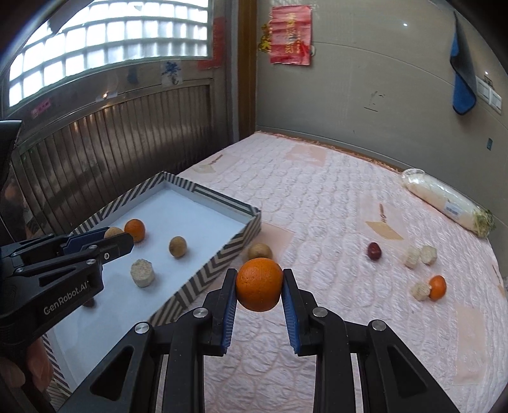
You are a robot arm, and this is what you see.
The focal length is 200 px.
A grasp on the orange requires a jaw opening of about 2.6 cm.
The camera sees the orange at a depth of 10.2 cm.
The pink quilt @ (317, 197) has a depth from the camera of 33.9 cm.
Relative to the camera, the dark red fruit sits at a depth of 22.9 cm.
